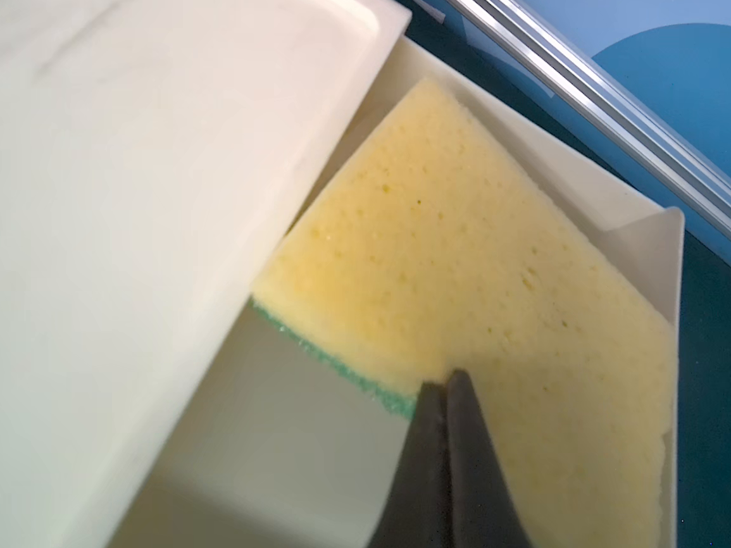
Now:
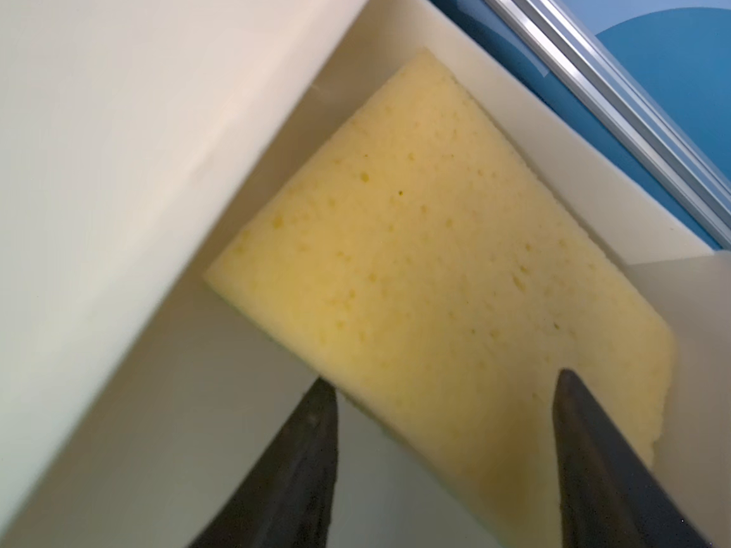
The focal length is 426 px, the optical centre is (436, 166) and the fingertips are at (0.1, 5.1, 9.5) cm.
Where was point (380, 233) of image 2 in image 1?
[404, 238]
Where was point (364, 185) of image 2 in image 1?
[386, 195]
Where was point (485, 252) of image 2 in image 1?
[497, 255]
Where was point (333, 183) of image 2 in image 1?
[359, 194]
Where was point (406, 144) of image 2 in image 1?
[419, 158]
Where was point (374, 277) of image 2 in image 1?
[404, 278]
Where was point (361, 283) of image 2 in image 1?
[394, 284]
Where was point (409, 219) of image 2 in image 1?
[429, 225]
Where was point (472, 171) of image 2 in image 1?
[480, 181]
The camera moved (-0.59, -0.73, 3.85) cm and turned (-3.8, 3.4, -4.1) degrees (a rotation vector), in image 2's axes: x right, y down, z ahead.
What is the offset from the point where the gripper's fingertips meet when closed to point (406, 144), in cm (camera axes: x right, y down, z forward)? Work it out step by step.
Same point in image 1: (419, 158)
Lens distortion: small, but non-square pixels can throw off triangulation
Estimated depth ≈ 11.3 cm
Right of the camera = (x - centre x) * depth / focal length = (406 - 436) * 11.3 / 426 = -0.8 cm
Down from the camera = (y - centre y) * depth / focal length = (144 - 166) * 11.3 / 426 = -0.6 cm
From the fingertips = (right, down, depth) - fingertips = (-0.8, -0.6, 11.3) - (0.1, 5.1, 9.5) = (-0.9, -5.7, 1.8) cm
Between the fingers? no
